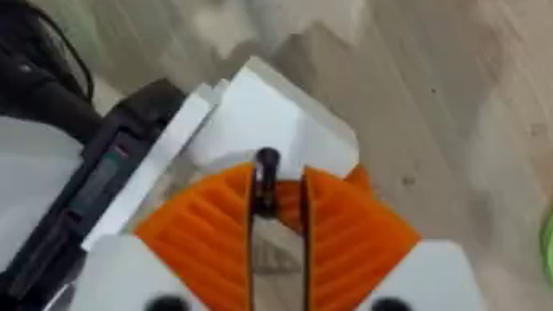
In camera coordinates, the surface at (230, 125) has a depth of 21.0 centimeters.
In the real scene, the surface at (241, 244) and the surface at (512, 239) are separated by 28.9 centimeters, point to point.
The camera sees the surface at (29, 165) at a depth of 18.5 centimeters.
